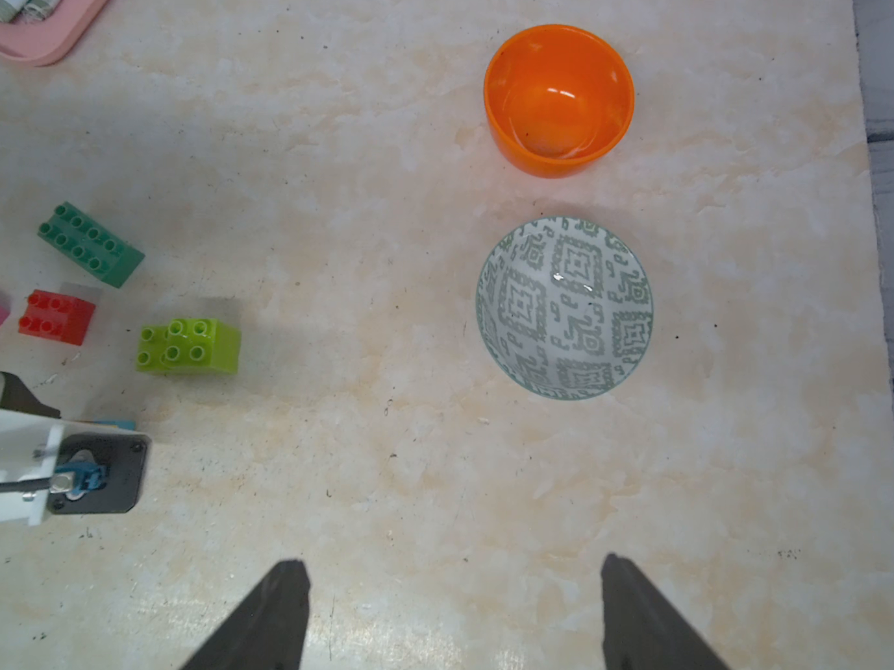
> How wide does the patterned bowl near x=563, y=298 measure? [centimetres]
11.7
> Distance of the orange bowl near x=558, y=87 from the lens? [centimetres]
34.9
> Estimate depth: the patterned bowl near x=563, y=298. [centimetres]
32.5
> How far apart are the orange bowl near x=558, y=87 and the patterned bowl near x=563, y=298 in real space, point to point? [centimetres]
16.0
